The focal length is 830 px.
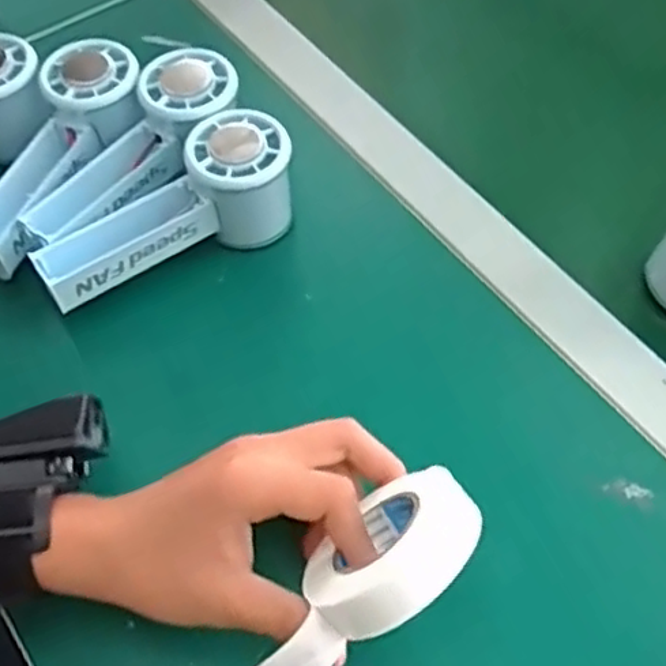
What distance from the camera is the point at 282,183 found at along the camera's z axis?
17.80 inches

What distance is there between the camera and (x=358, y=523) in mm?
331

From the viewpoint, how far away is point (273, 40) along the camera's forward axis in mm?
620

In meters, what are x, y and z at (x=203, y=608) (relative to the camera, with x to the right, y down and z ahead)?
(-0.052, 0.111, 0.332)

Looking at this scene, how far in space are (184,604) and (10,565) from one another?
0.073m

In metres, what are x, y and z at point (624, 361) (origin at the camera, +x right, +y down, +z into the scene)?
(0.154, 0.015, 0.436)

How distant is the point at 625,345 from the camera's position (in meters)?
0.441

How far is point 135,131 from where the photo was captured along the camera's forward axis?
1.594ft

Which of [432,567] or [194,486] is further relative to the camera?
[194,486]

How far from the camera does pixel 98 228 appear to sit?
0.452m

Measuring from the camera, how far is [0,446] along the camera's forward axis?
1.232 ft

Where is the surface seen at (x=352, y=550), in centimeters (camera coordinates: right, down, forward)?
(0.8, 8.7, 32.9)

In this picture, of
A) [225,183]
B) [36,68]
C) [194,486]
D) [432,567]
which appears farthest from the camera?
[36,68]

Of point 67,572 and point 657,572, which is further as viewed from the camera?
point 657,572

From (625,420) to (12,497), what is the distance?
29.1 centimetres

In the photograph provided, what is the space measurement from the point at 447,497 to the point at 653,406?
0.525ft

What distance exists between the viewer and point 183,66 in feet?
1.593

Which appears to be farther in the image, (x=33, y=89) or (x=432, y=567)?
(x=33, y=89)

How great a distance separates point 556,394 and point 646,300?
0.092 metres

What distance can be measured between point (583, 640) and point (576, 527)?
0.053 meters

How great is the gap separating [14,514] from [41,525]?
1.2 cm

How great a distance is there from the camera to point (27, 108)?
492 millimetres

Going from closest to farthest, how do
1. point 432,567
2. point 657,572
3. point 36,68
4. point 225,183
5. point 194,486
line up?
point 432,567
point 194,486
point 657,572
point 225,183
point 36,68
